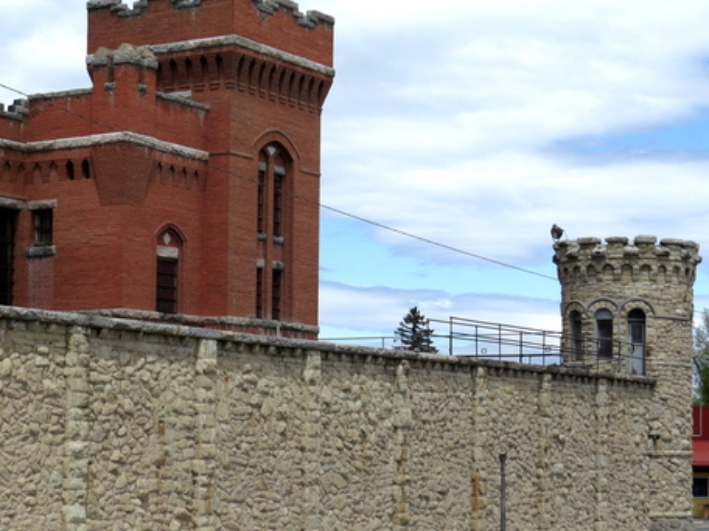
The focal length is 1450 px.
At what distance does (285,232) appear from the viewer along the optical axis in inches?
1757

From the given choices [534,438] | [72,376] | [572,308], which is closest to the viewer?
[72,376]

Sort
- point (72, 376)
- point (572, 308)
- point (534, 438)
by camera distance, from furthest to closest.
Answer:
point (572, 308), point (534, 438), point (72, 376)

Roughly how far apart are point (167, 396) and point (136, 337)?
140 centimetres

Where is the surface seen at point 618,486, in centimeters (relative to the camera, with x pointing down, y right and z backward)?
(664, 789, -4348)

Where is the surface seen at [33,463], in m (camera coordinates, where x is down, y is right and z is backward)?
(3.29, -5.33, -23.95)

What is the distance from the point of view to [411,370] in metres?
34.1

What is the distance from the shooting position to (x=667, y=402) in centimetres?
4567

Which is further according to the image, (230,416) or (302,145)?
(302,145)

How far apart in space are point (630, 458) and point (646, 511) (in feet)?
6.63

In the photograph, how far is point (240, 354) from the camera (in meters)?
28.7

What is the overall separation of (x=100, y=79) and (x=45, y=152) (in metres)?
2.69

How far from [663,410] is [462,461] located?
12.1 meters

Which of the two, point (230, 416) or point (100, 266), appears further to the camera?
point (100, 266)

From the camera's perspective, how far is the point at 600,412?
42.5 metres

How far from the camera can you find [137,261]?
39.6m

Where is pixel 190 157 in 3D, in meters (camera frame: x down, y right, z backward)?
(-3.10, -4.71, -41.61)

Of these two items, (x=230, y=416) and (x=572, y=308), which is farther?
(x=572, y=308)

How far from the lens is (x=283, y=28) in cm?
4399

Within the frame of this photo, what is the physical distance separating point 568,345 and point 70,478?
2408 centimetres

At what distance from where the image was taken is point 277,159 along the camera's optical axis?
44428 mm

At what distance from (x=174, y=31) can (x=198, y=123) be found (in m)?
2.97

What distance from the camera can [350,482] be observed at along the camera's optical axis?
104 feet
